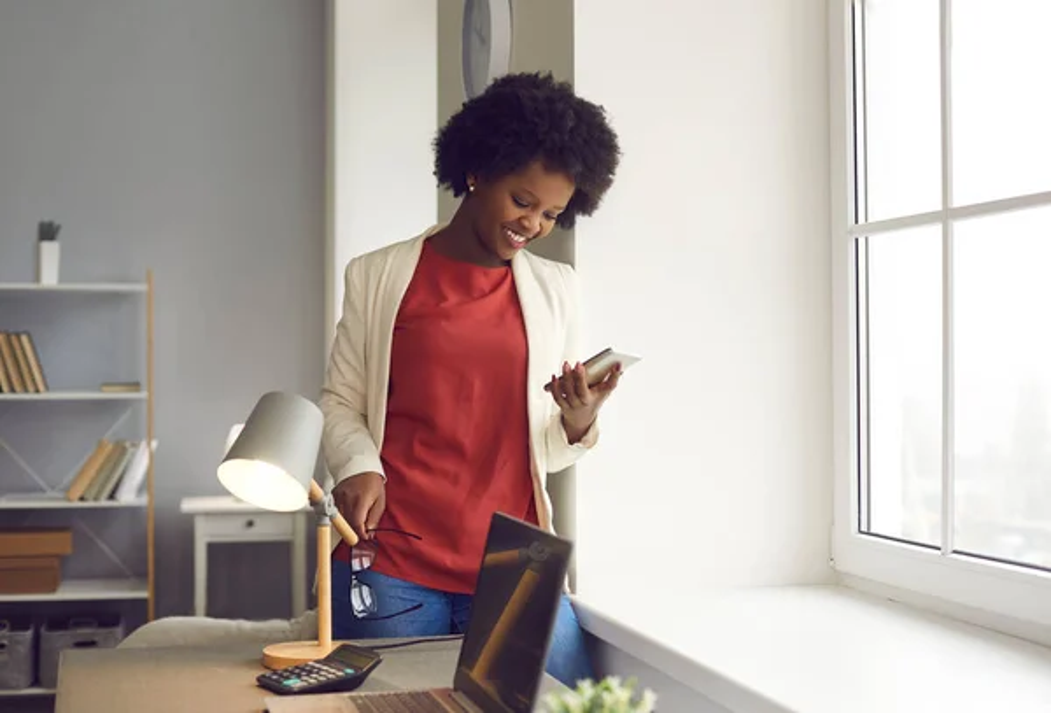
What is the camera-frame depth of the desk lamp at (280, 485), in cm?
158.7
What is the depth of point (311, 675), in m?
1.606
